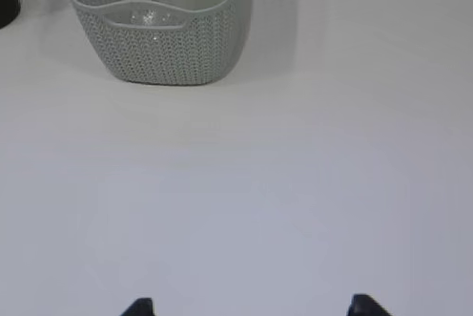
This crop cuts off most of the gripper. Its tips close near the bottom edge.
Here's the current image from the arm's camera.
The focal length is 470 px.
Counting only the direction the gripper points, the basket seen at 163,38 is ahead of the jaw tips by 34.3 centimetres.
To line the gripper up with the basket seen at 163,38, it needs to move 6.8 centimetres to the left.
